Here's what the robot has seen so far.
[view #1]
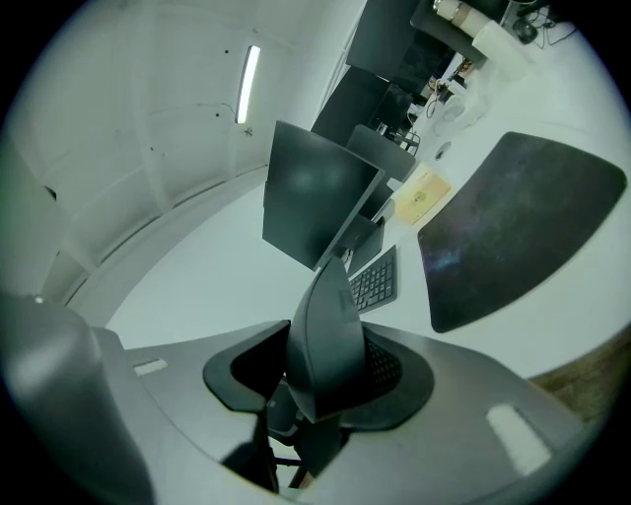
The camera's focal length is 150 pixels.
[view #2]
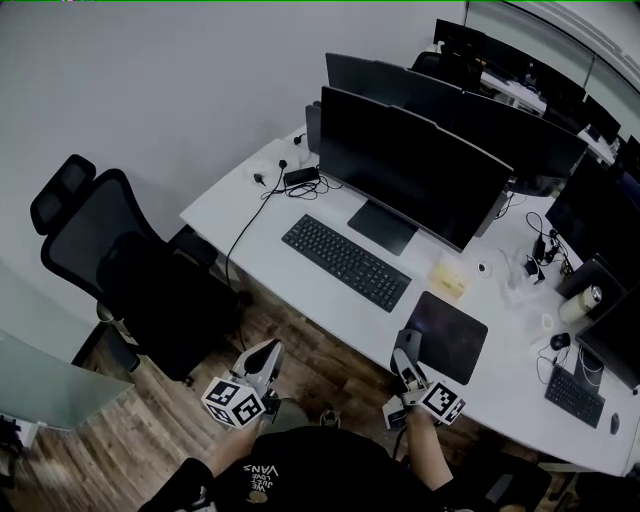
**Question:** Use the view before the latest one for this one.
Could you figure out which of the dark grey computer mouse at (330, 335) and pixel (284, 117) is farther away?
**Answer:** pixel (284, 117)

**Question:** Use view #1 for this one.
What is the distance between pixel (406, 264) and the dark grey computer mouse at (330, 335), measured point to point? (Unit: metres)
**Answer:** 0.25 m

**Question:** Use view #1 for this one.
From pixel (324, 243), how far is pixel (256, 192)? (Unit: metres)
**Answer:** 2.69 m

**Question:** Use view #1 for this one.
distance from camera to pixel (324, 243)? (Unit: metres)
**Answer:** 0.56 m

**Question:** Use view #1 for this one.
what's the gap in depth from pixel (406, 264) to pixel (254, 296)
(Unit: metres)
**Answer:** 1.30 m

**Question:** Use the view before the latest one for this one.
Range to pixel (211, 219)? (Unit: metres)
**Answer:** 2.04 m

